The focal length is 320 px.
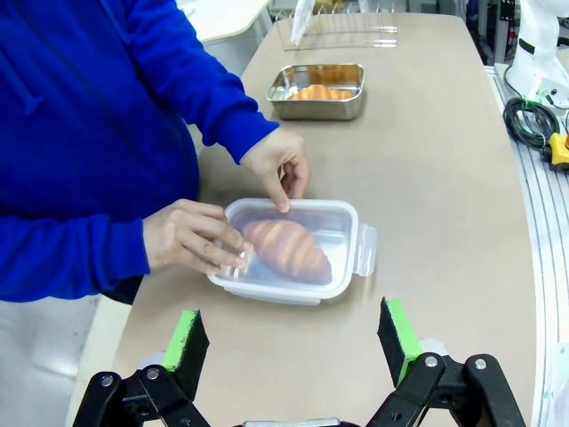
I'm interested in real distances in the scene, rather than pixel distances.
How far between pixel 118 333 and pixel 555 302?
1754 millimetres

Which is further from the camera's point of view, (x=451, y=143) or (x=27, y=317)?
(x=27, y=317)

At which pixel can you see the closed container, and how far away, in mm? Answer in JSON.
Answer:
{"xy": [293, 253], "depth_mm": 379}

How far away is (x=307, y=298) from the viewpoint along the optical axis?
37.0 centimetres

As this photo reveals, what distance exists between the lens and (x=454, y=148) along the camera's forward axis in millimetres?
489

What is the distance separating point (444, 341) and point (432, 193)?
0.222 m

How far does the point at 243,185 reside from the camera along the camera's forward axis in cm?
55.6

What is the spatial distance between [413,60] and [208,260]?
2.058 feet

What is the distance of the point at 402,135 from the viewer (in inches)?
20.88

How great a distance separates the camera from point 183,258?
379mm

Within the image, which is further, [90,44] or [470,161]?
[470,161]

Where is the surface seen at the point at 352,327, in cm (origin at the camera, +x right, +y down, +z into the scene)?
(8.4, 13.6, 38.1)

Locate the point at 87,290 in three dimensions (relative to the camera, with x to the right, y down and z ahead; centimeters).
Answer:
(-25.9, 9.5, 36.2)

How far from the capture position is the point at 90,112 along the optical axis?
350 mm

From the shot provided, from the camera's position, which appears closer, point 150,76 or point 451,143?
point 150,76

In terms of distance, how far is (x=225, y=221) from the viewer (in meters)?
0.404

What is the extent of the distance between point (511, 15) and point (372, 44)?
1.011 m

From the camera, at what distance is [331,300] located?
0.408 m
